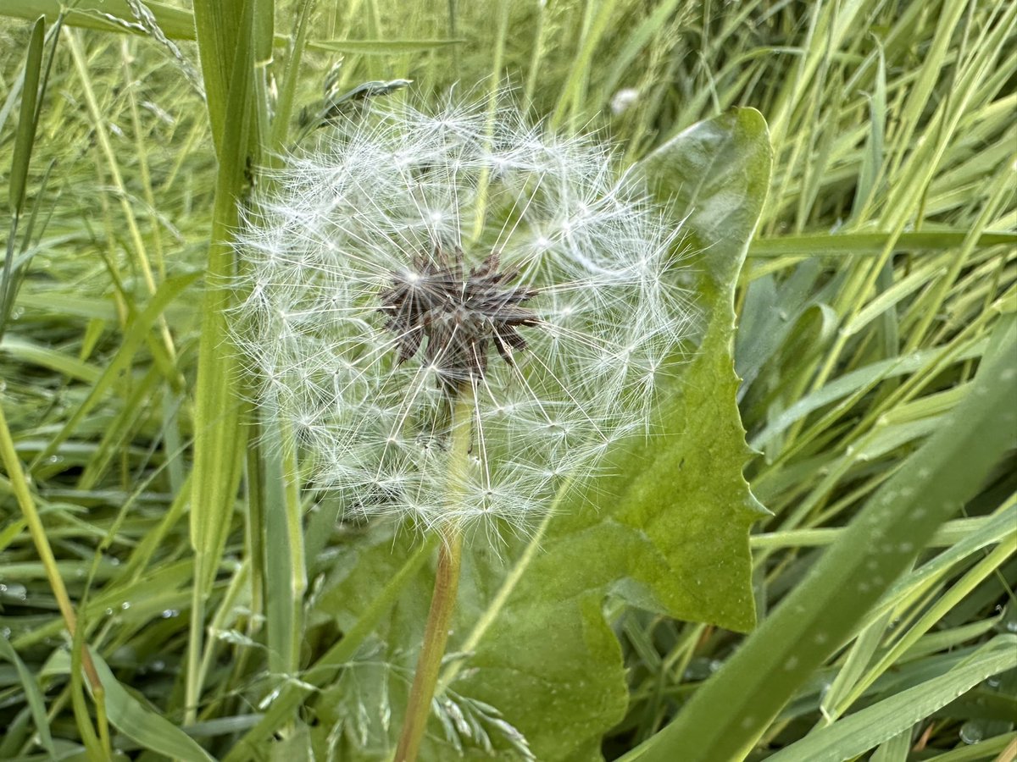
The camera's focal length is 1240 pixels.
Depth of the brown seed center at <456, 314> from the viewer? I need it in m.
Around 0.109m.
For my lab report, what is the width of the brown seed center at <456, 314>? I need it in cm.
About 1.4cm.
